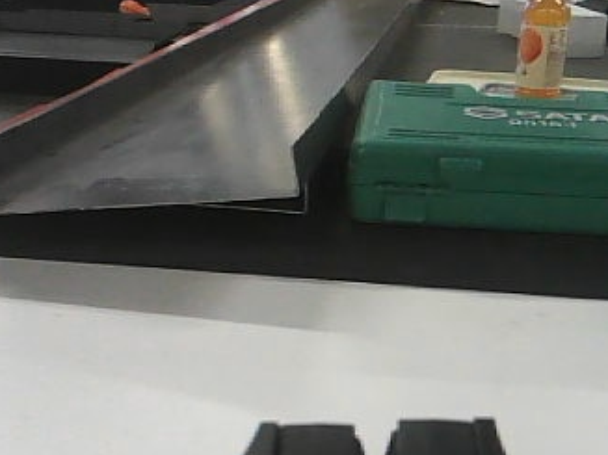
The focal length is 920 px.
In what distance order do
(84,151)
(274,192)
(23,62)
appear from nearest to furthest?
(274,192) < (84,151) < (23,62)

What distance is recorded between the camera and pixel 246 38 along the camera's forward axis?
1.64m

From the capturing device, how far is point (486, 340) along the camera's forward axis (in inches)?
26.41

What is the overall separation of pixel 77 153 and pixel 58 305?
240 mm

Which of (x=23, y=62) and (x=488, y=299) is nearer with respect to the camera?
(x=488, y=299)

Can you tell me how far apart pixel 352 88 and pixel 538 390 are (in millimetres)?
486

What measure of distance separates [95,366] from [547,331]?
1.080ft

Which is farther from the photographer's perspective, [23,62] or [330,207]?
[23,62]

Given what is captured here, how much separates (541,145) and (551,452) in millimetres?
310

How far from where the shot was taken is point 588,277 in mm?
753

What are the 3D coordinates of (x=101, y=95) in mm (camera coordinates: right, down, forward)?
(-231, -151, 1082)

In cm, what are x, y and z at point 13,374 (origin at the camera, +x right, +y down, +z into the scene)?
(-18.9, 9.6, 61.8)

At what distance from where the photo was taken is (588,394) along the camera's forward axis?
0.60 meters

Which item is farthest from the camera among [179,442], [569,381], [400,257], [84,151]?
[84,151]

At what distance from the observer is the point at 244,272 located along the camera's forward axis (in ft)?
2.58

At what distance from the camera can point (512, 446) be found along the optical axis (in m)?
0.54

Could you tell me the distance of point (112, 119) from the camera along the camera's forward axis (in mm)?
1060

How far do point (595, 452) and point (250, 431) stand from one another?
20.7 centimetres

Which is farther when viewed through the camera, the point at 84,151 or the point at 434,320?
the point at 84,151

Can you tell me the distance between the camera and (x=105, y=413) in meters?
0.57

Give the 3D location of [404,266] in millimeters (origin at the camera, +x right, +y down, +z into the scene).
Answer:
(85, 33, 775)

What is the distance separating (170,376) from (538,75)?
30.26 inches

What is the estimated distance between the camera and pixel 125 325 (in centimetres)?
68.5
